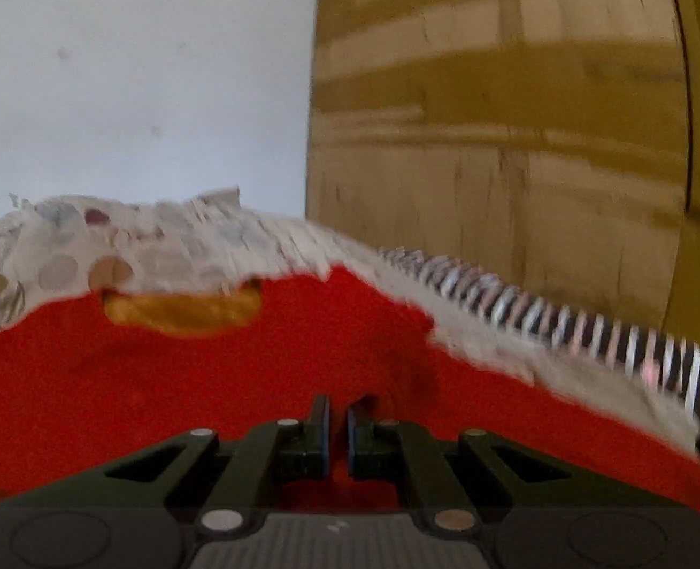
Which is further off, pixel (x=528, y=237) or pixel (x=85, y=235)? Pixel (x=528, y=237)
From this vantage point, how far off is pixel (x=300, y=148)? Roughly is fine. 153 cm
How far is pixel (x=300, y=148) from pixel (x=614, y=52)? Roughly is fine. 121 cm
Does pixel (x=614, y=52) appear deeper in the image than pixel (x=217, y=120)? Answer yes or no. No
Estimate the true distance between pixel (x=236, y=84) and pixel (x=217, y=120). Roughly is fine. 16 cm
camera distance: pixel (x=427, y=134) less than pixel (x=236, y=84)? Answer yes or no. Yes
